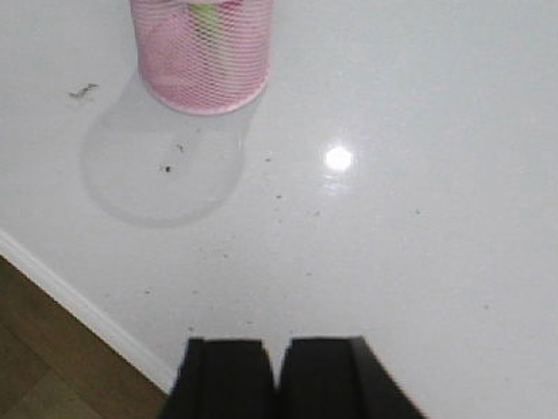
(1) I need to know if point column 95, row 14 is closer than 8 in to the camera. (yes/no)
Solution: no
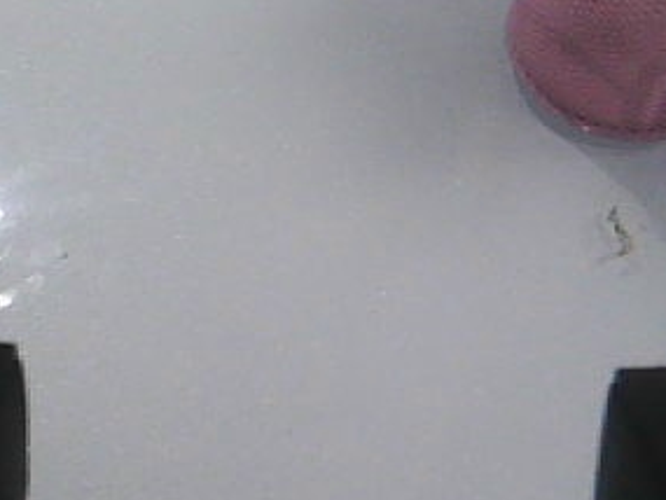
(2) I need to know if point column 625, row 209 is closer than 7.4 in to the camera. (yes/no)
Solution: no
